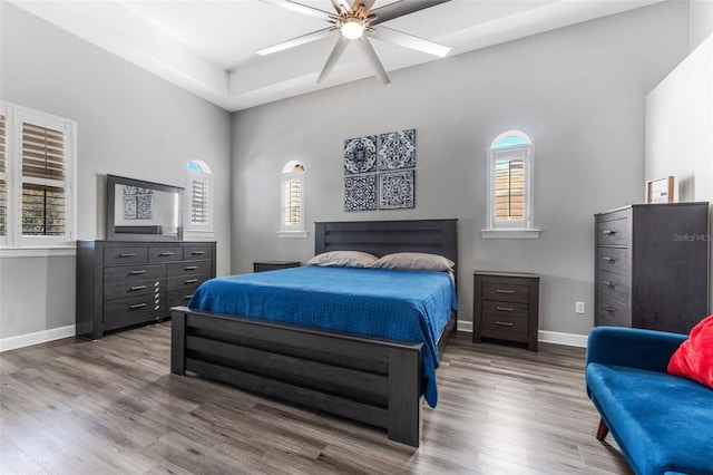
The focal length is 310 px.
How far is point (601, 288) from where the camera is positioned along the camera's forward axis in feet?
9.77

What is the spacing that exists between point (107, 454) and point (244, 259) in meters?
3.95

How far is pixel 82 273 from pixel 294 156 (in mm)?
2999

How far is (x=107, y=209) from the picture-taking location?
148 inches

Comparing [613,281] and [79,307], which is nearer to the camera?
[613,281]

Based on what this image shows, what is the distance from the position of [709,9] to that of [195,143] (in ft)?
19.2

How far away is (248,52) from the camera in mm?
4367

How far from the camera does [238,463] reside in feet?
4.98

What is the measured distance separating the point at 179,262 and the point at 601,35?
5.45 metres

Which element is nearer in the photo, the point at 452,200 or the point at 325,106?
the point at 452,200

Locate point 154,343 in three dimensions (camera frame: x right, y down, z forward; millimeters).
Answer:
(-2070, 1089, 3215)

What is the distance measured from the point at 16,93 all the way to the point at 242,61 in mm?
2527

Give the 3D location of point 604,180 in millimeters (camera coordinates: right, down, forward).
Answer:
(2497, -578, 3164)

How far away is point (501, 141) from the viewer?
3.59m

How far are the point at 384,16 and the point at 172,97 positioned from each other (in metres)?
3.58

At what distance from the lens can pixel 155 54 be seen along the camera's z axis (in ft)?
12.6

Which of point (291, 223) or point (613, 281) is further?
point (291, 223)

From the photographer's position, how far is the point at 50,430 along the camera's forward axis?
1.75m

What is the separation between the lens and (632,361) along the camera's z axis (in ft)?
5.24

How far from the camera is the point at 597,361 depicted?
5.47 ft

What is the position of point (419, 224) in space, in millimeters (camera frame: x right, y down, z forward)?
(784, -160, 3912)

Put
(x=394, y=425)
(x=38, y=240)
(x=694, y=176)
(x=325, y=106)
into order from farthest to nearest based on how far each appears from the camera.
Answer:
(x=325, y=106) → (x=38, y=240) → (x=694, y=176) → (x=394, y=425)

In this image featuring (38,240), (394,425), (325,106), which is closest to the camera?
(394,425)
